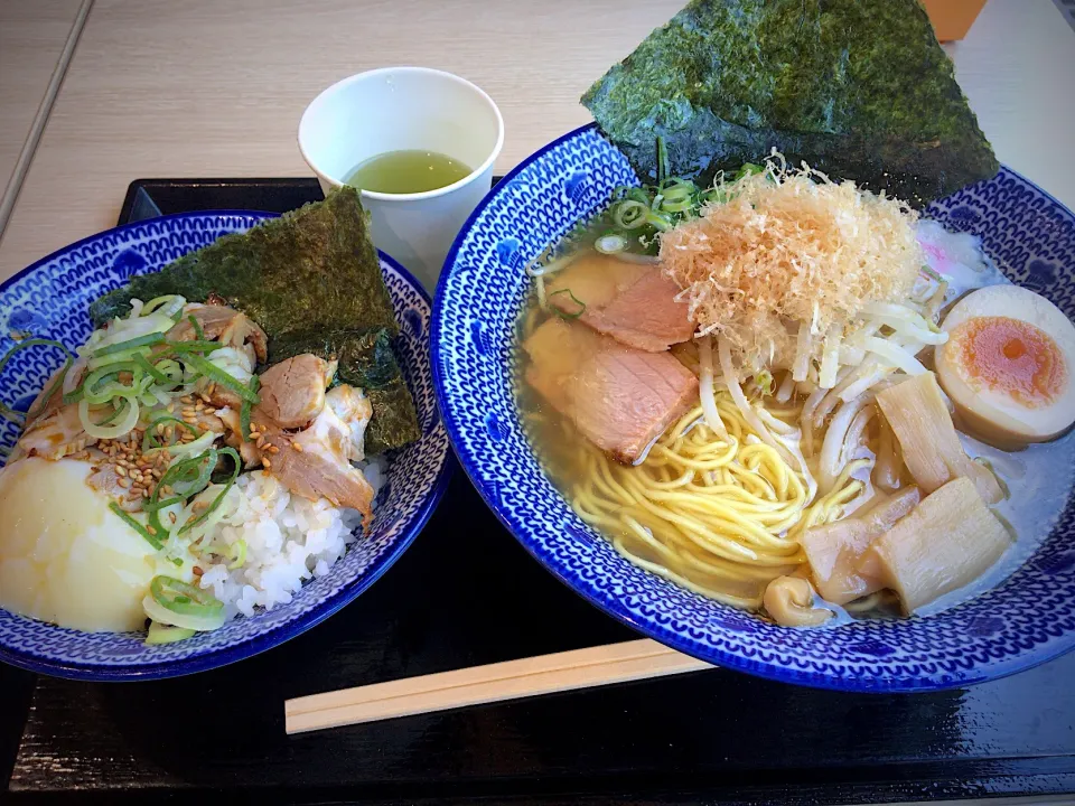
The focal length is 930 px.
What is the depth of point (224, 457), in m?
0.306
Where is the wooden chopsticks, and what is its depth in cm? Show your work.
Location: (486, 683)
Opposite edges: (284, 713), (704, 663)
Span in pixels = √((704 − 284)² + (713 − 663)²) = 423 px
True span ≈ 13.2 cm
Distance from the camera = focal length × true span / span in pixels = 930 × 13.2 / 423 = 29.0 cm
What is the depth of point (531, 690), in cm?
29.0
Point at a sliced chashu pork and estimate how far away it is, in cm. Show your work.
Location: (608, 386)
Opposite edges: (523, 344), (675, 418)
Span in pixels = √((675 − 523)² + (418 − 344)²) = 169 px
True span ≈ 5.9 cm
Distance from the camera = focal length × true span / span in pixels = 930 × 5.9 / 169 = 32.5 cm
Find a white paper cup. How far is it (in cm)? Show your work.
Location: (407, 128)
Opposite edges: (357, 76), (456, 233)
Span in pixels = √((456 − 357)² + (233 − 76)²) = 186 px
True span ≈ 7.3 cm
Distance from the camera = focal length × true span / span in pixels = 930 × 7.3 / 186 = 36.5 cm
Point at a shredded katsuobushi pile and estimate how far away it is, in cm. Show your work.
Location: (791, 262)
Opposite edges: (676, 282), (916, 240)
Span in pixels = √((916 − 676)² + (282 − 240)²) = 244 px
True span ≈ 8.3 cm
Distance from the camera = focal length × true span / span in pixels = 930 × 8.3 / 244 = 31.6 cm
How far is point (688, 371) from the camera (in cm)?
32.9
